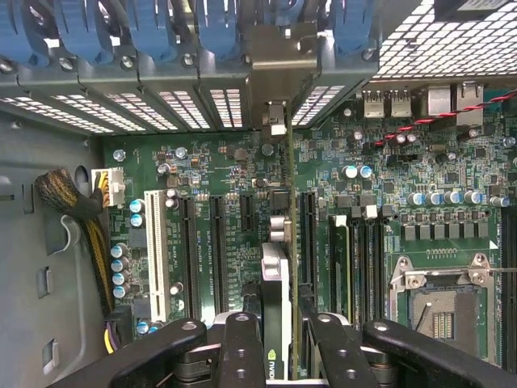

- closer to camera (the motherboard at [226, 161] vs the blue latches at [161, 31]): the blue latches
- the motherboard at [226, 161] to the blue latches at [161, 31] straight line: 12.5 centimeters
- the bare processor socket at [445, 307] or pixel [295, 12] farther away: the bare processor socket at [445, 307]
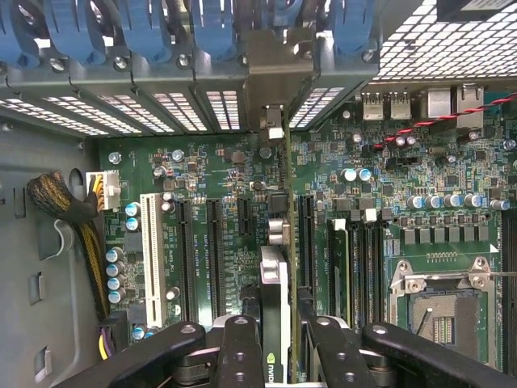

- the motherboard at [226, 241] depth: 21.5 centimeters
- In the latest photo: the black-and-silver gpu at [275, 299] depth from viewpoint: 13.5 centimeters
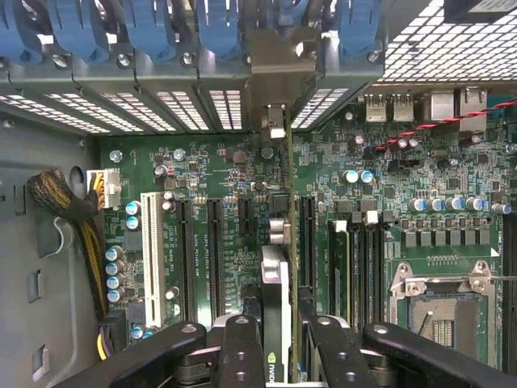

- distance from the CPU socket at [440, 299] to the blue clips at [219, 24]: 22.3 centimeters
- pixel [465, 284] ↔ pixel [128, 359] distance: 22.5 centimeters
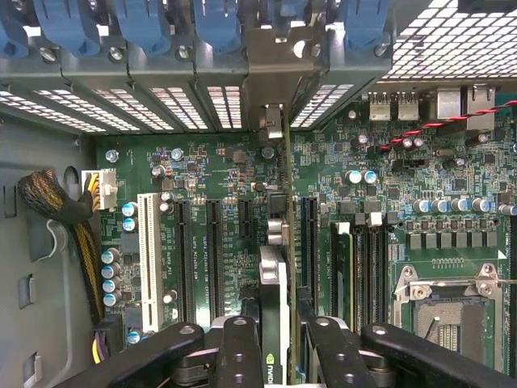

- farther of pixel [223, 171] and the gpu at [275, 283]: pixel [223, 171]
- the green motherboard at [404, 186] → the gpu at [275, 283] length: 12.6 centimeters
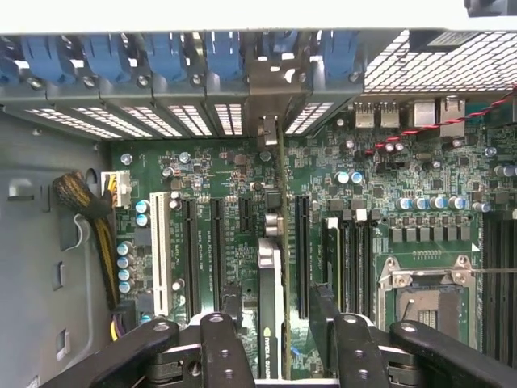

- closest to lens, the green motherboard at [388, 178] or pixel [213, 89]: pixel [213, 89]
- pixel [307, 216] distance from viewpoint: 22.8 centimeters
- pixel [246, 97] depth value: 12.7 centimeters
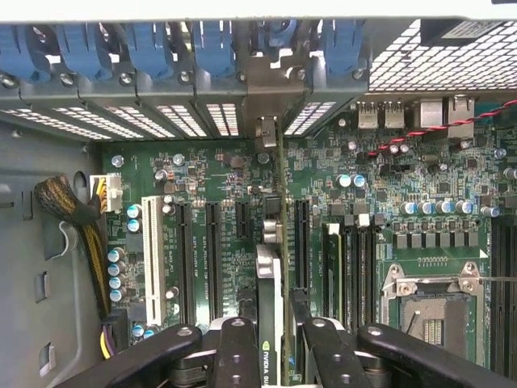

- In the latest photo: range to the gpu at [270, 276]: 14.3 centimeters
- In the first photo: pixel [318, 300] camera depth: 22.0 centimeters
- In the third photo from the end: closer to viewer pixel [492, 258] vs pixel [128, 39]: pixel [128, 39]
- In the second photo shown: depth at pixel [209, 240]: 21.4 centimeters
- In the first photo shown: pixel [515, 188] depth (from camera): 22.2 centimeters
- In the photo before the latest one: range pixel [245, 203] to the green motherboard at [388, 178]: 10.8 centimeters
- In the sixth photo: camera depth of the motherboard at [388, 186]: 22.5 centimeters
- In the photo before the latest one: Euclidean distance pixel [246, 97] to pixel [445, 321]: 23.0 centimeters
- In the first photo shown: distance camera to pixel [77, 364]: 18.2 centimeters
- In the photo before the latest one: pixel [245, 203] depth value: 22.9 centimeters
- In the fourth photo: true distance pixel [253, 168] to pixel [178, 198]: 5.3 centimeters
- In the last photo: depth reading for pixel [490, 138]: 22.7 centimeters
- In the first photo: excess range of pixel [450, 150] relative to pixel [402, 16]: 11.7 centimeters
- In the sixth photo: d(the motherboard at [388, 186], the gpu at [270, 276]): 12.7 centimeters
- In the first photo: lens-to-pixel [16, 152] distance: 14.2 centimeters
